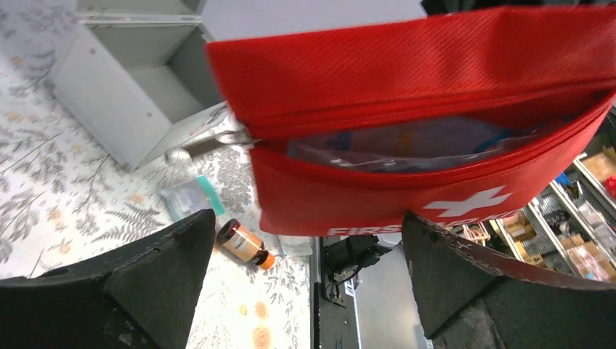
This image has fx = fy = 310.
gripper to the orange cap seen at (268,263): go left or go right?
My answer: left.

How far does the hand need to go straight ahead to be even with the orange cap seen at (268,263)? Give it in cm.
I'd say 14.4 centimeters.

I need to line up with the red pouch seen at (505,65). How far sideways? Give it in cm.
It's 6.8 centimeters right.

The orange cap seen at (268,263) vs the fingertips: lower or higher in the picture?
In the picture, the orange cap seen at (268,263) appears lower than the fingertips.

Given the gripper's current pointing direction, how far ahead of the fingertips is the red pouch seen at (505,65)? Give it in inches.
It's 0.6 inches.

